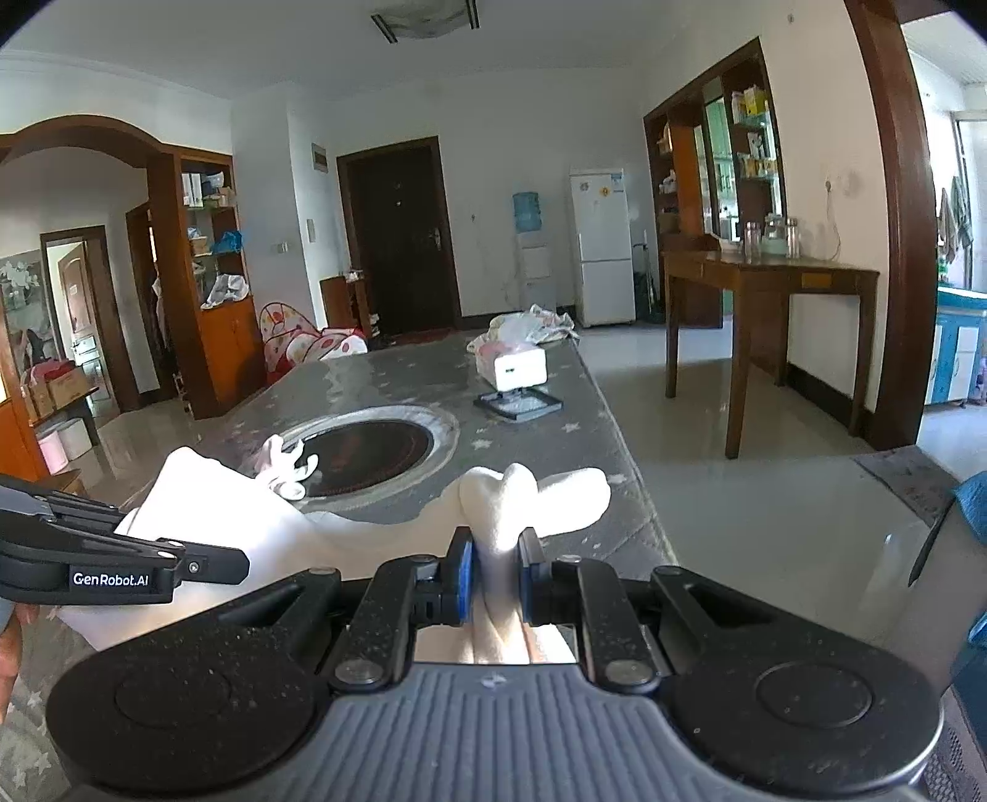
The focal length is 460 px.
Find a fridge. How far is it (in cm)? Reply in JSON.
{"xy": [601, 221], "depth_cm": 360.9}
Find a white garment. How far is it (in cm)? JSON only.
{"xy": [203, 502], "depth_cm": 19.7}
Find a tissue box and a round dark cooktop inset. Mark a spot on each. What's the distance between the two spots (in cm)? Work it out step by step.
Tissue box: pixel (512, 366), depth ≈ 69.5 cm
Round dark cooktop inset: pixel (361, 455), depth ≈ 57.0 cm
Difference in the image plane ≈ 23.6 cm
Depth difference = 69.5 − 57.0 = 12.5 cm
Straight-line distance = √(difference in the image plane² + depth difference²) = √(23.6² + 12.5²) = 26.7 cm
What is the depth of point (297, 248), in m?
3.349
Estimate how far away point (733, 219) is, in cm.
329.8
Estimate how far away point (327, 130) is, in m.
3.677
